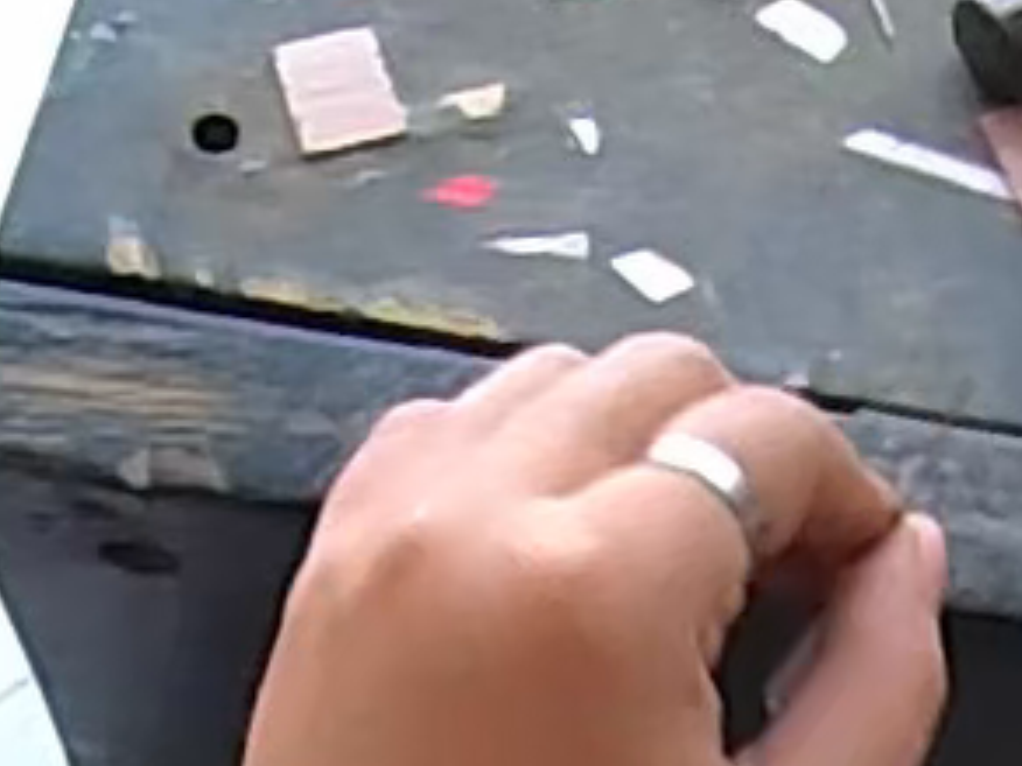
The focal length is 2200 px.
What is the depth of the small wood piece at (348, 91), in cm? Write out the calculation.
Endpoints: (324, 33), (358, 147)
True span ≈ 2.1 cm
Apparent span = √((358 − 324)² + (147 − 33)²) = 119 px
Depth = focal length × true span / apparent span = 2200 × 2.1 / 119 = 38.8 cm
